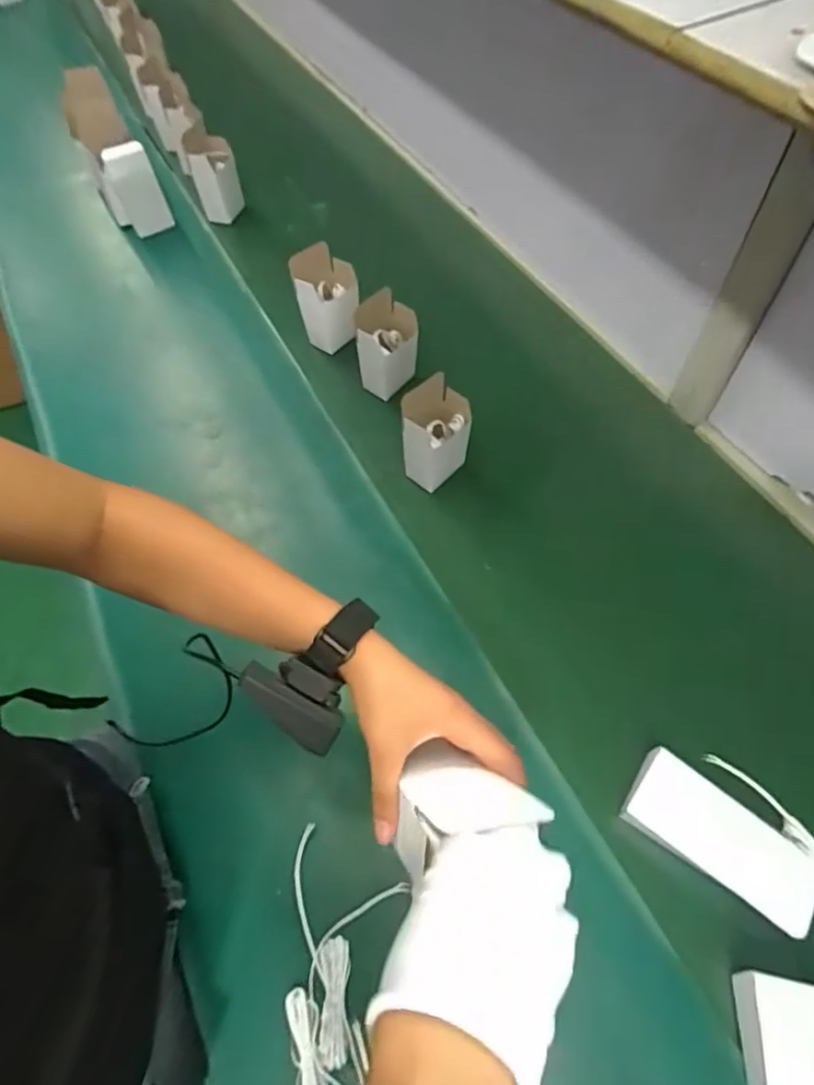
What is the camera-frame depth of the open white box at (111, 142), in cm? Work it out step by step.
Edge pixels: (68, 68), (154, 236)
Physical span across the view ≈ 33.3 cm
Span in pixels = √((154 − 68)² + (236 − 68)²) = 189 px
Focal length ≈ 600 px
Distance from the camera = focal length × physical span / span in pixels = 600 × 33.3 / 189 = 105.7 cm
